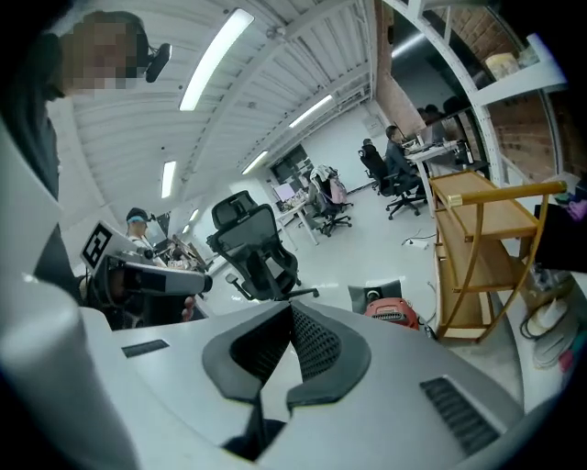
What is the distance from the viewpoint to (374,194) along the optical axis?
10.695 ft

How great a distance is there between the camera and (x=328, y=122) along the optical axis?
396.6 cm

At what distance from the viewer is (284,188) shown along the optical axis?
293.6cm

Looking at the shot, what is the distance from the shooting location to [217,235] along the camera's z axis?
0.84 meters

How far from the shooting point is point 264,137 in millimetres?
3573

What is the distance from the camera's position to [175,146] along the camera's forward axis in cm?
186.3

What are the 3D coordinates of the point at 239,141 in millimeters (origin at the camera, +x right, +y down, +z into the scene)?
(-1339, -2400, 3108)

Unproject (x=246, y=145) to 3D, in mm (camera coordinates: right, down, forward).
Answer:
(-1291, -2538, 3489)

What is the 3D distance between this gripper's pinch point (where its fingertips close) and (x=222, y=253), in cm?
89.1

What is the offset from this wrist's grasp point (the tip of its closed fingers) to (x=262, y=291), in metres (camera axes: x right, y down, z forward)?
(-0.212, 0.394, 0.904)

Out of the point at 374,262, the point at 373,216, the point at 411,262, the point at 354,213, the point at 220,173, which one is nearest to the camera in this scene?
the point at 411,262

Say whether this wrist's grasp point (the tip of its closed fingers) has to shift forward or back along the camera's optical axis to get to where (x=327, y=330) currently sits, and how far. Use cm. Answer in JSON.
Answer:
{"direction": "back", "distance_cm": 3.7}

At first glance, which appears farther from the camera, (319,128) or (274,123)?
(319,128)

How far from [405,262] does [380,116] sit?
15.595ft

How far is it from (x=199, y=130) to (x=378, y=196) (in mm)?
4034

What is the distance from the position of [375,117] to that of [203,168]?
17.686 ft

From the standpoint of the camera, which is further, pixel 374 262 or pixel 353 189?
pixel 353 189

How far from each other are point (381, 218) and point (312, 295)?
1618mm

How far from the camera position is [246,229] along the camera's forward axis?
3.109 ft

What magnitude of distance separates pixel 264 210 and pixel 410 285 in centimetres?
126.8

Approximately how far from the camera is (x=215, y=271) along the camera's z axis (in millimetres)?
1219

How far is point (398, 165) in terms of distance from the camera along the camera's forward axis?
140.4 centimetres

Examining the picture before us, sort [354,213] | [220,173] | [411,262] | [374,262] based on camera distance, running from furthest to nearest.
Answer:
[220,173] → [354,213] → [374,262] → [411,262]

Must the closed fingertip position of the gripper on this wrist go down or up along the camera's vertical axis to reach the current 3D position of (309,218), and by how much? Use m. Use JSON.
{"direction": "up", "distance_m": 0.336}

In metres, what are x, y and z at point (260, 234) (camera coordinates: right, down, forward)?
(-0.235, 0.007, 1.027)

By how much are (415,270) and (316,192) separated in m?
1.82

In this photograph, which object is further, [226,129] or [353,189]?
[353,189]
